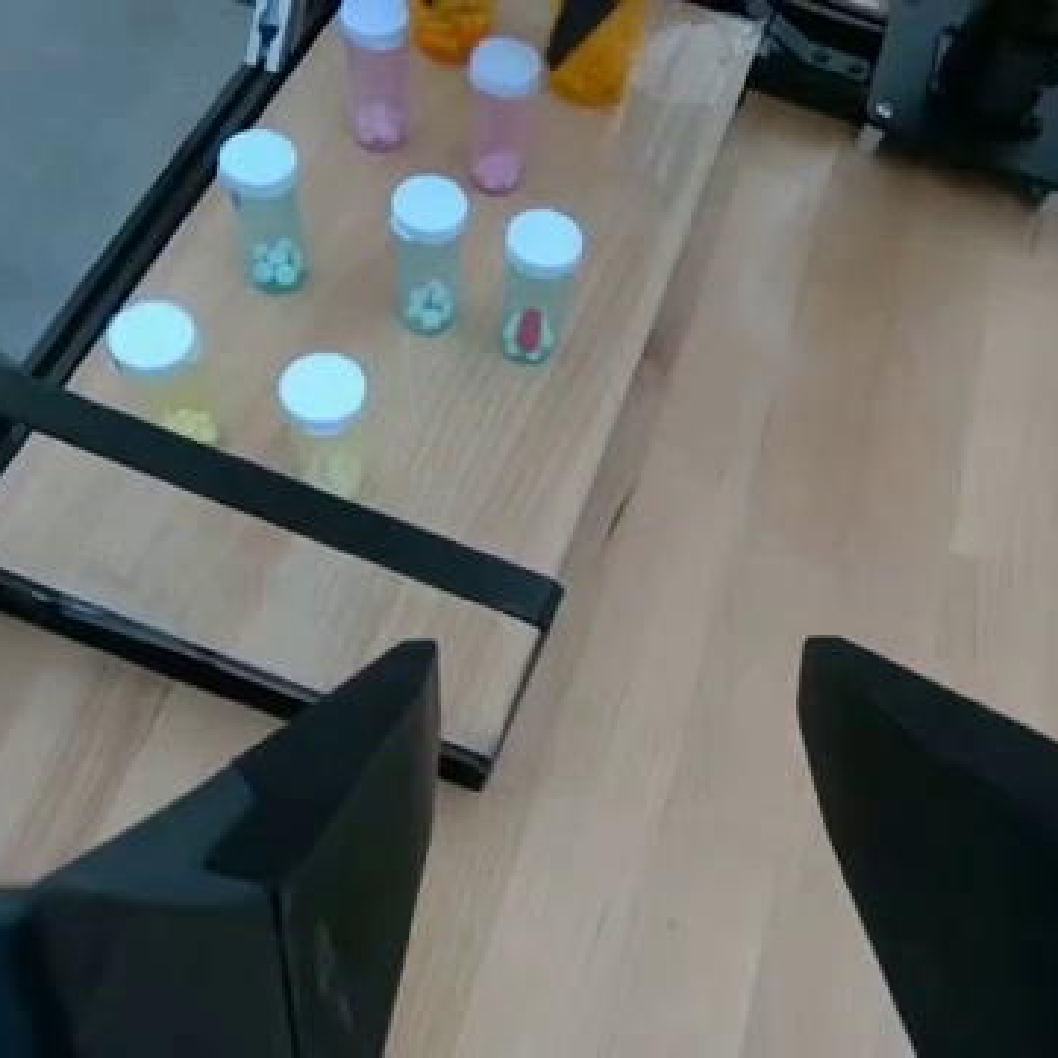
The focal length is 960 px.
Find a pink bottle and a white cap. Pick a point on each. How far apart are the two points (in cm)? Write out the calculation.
Pink bottle: pixel (506, 69), depth: about 36.9 cm
White cap: pixel (545, 236), depth: about 33.5 cm
Gap across the image: about 7.7 cm
Depth gap = 36.9 - 33.5 = 3.4 cm
Distance = sqrt(gap across the image^2 + depth gap^2) = sqrt(7.7^2 + 3.4^2) = 8.4 cm
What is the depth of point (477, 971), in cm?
33.0
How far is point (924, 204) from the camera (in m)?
0.520
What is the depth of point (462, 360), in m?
0.384
